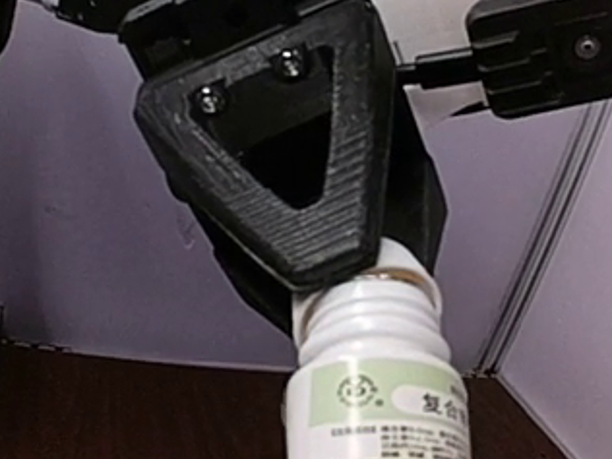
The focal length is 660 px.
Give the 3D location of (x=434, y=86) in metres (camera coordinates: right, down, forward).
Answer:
(0.038, -0.042, 0.188)

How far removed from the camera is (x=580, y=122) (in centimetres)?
89.0

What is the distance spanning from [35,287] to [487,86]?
690mm

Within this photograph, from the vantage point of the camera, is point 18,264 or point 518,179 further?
point 518,179

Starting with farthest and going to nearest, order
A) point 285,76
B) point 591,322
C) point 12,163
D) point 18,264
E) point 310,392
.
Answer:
point 591,322 > point 18,264 > point 12,163 > point 285,76 > point 310,392

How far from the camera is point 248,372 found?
2.642ft

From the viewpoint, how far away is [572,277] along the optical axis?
89.9 centimetres

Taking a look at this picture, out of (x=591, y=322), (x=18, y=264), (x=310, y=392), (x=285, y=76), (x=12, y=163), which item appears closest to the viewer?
(x=310, y=392)

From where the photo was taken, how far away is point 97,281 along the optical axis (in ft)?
2.523

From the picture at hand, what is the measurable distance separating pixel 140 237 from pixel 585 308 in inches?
23.78

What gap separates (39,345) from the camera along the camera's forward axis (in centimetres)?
77.9

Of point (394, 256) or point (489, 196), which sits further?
point (489, 196)

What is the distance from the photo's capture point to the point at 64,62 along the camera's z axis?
0.651 m

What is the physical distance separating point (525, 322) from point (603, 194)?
23.7 cm

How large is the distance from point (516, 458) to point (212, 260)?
1.508 ft

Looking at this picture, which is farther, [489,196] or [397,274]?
[489,196]

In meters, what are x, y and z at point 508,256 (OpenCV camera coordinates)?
(0.302, 0.044, 0.955)

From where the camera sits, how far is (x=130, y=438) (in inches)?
24.90

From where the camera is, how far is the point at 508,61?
0.171m

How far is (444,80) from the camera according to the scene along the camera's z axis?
18.6 cm

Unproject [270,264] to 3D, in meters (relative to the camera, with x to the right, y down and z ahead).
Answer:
(-0.006, 0.006, 0.118)

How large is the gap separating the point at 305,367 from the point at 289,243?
0.080 feet

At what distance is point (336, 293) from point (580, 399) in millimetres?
855
